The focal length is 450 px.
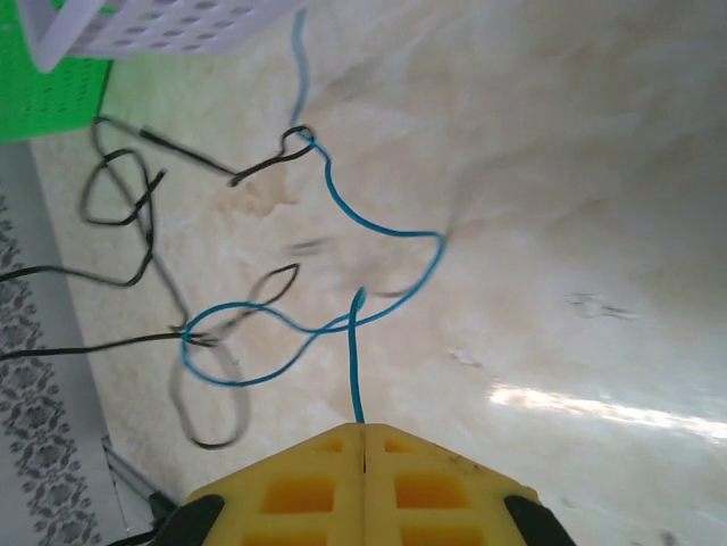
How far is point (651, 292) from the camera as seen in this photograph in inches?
4.62

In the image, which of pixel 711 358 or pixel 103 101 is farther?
pixel 103 101

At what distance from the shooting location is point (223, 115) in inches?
9.49

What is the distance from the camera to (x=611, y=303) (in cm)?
12.5

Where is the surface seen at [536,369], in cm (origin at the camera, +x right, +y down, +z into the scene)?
(5.6, 3.0, 14.5)

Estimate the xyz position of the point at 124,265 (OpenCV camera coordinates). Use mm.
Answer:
(-223, -11, 414)

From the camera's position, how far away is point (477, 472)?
0.229 ft

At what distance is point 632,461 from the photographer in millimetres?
131

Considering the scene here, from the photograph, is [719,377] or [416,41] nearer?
[719,377]

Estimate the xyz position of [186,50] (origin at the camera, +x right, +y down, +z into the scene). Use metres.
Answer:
(-0.083, -0.106, 0.206)

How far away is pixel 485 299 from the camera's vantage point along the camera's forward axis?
0.153 meters

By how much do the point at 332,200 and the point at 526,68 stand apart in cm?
9.5

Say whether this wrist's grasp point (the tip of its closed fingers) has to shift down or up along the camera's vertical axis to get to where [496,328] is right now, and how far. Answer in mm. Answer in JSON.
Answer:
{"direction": "up", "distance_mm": 18}

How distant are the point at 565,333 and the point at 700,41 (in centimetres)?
8.0

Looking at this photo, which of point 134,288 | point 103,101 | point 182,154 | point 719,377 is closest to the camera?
point 719,377

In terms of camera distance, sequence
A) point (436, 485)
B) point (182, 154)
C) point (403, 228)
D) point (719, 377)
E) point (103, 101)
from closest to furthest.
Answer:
point (436, 485)
point (719, 377)
point (403, 228)
point (182, 154)
point (103, 101)

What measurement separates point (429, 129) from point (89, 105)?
32.4cm

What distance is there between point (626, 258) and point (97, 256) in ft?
1.634

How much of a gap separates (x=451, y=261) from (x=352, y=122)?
0.225 feet

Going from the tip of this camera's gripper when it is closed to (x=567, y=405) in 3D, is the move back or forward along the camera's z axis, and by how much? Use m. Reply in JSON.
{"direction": "forward", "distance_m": 0.047}

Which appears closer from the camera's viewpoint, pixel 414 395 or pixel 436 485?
pixel 436 485

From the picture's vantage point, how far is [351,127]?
0.179m

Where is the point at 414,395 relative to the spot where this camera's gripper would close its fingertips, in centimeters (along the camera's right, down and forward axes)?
(2.0, 1.4, 9.4)

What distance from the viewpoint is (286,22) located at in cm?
19.1

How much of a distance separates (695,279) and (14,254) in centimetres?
75.5

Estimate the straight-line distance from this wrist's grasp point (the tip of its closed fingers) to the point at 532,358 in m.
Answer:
0.076

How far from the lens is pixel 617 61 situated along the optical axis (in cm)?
11.1
